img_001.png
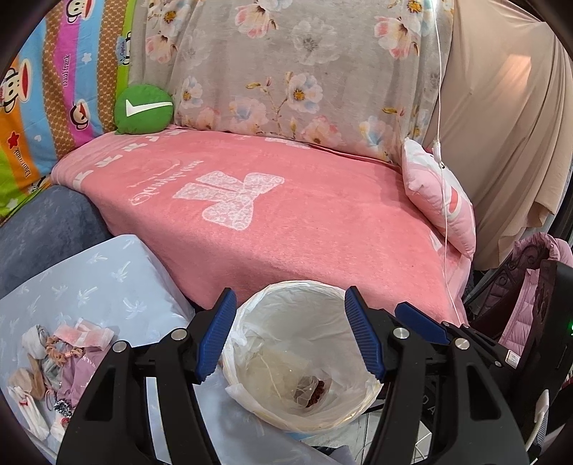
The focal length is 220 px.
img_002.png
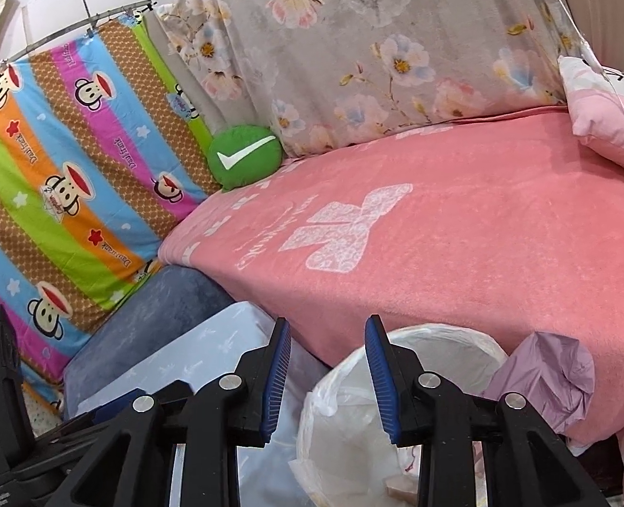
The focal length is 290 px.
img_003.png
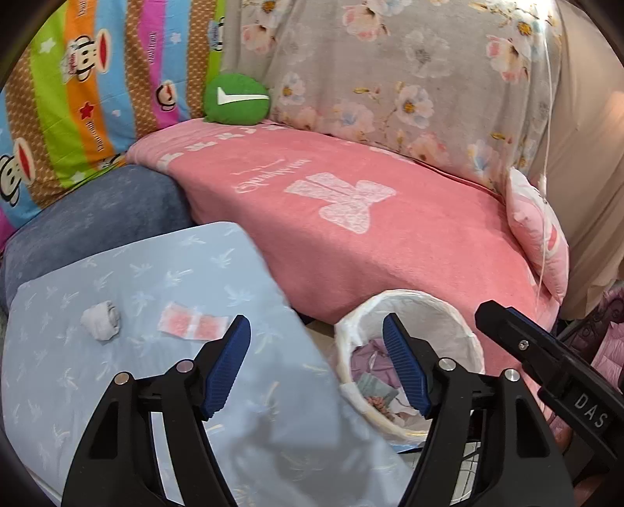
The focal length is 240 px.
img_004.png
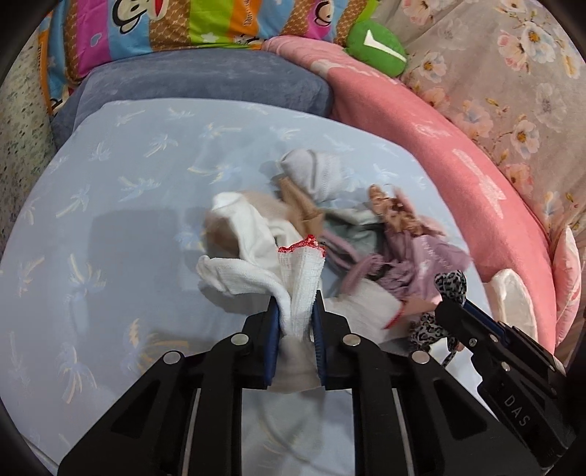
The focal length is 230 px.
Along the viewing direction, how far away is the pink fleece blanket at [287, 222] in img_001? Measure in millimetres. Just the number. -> 466
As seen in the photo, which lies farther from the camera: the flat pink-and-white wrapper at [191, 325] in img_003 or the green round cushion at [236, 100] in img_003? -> green round cushion
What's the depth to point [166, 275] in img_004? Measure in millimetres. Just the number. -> 149
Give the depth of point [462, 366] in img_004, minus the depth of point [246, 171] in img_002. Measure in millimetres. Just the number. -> -1072
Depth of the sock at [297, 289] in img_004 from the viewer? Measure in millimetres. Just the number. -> 106
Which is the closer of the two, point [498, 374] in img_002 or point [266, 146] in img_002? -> point [498, 374] in img_002
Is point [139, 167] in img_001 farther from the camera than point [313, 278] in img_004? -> Yes
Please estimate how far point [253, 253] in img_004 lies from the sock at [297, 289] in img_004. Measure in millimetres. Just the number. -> 28
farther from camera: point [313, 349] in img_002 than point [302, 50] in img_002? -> No
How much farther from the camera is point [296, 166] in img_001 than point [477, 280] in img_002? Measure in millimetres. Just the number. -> 391
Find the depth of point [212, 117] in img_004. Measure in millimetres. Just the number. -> 276
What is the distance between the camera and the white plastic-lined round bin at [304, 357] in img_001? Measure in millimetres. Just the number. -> 435
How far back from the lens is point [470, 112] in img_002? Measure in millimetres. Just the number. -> 693
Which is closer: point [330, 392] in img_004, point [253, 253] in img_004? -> point [253, 253] in img_004
